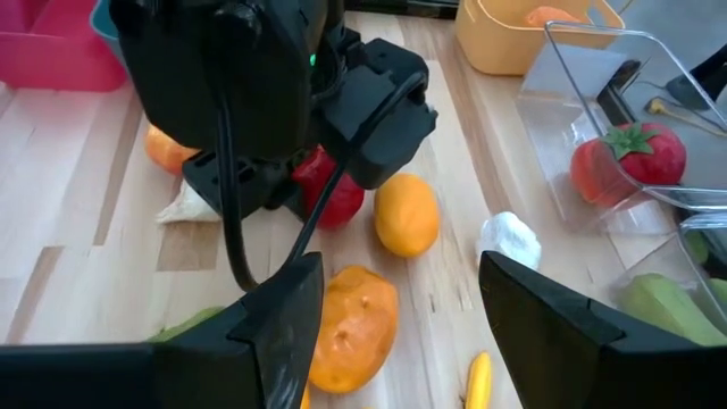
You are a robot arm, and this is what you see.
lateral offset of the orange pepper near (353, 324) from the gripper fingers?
2.0 cm to the left
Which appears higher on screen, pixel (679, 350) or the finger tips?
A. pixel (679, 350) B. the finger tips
B
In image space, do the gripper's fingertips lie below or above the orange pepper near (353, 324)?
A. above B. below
A
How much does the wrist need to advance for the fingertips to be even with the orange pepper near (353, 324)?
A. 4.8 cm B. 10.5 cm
B
